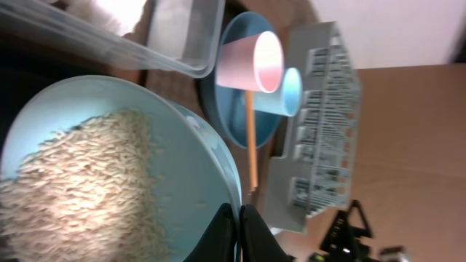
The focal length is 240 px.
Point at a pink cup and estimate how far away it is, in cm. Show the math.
Position in the image: (250, 65)
Edge pixels: (247, 89), (254, 35)
Span in the image = sqrt((254 - 247)^2 + (89 - 35)^2) = 54 px
Physical span: about 6.5 cm
Depth = focal length * physical span / span in the image = 240 * 6.5 / 54 = 28.9 cm
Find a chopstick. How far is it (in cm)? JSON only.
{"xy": [250, 129], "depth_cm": 35.7}
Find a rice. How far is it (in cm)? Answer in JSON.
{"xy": [78, 215], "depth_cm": 12.6}
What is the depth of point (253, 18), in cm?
34.6
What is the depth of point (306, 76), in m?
0.520
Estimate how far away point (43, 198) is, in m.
0.120
